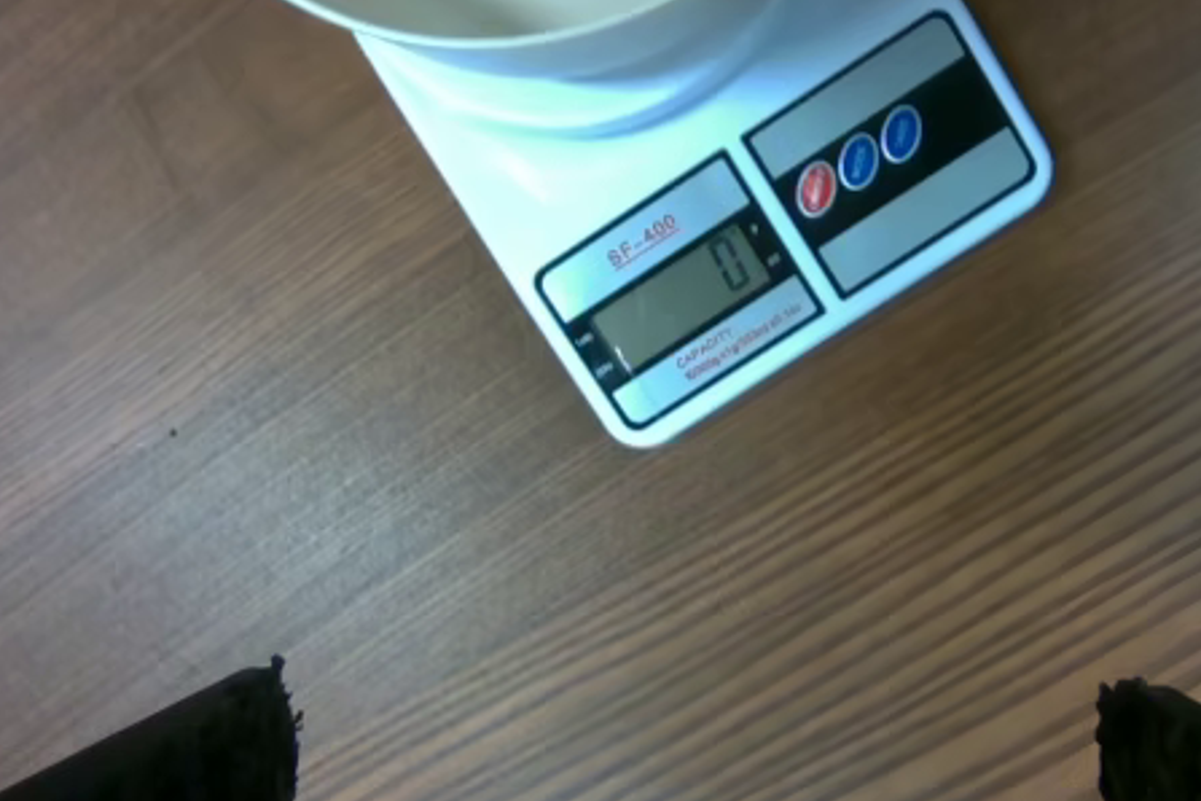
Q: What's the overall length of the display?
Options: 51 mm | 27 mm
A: 51 mm
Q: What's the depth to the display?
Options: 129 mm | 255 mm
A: 255 mm
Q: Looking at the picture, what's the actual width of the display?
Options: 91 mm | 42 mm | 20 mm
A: 20 mm
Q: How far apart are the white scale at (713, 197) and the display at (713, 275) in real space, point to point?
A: 22 mm
